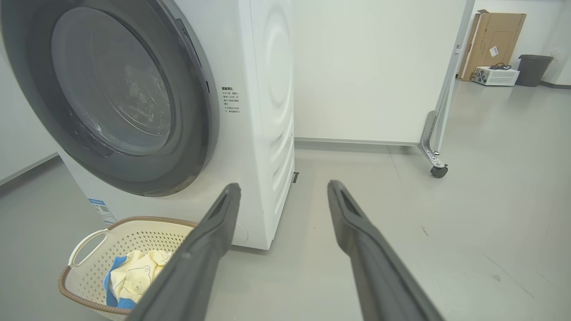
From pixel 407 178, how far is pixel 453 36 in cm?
56.6

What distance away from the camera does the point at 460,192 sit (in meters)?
0.83

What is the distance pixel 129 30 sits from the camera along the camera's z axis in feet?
1.20

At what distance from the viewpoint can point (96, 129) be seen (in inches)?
20.58

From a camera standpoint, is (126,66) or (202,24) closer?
(202,24)

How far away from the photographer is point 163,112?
50.0 centimetres

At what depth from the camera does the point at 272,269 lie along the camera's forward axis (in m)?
0.60

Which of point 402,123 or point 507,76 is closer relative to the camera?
point 402,123

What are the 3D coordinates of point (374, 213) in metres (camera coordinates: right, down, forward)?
(0.301, 0.180, 0.760)

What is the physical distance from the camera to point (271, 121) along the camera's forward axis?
53.5 cm

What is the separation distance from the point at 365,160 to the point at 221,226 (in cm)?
105.0

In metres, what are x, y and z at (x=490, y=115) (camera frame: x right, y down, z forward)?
(1.411, -0.314, 1.493)

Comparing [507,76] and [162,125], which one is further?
[507,76]

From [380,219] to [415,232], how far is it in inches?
4.11

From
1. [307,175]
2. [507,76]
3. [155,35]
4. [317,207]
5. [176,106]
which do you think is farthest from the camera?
[507,76]

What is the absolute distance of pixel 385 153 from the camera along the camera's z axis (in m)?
1.11

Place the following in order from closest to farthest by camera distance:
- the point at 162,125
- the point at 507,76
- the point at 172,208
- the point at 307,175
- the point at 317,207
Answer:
the point at 162,125
the point at 172,208
the point at 317,207
the point at 307,175
the point at 507,76

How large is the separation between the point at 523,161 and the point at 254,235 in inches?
49.32

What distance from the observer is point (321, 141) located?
4.072 feet

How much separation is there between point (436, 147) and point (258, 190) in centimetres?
95.4

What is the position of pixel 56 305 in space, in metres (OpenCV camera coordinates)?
(-0.574, 0.363, 0.520)

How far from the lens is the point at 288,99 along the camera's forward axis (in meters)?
0.70

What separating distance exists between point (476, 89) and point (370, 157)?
6.004 ft
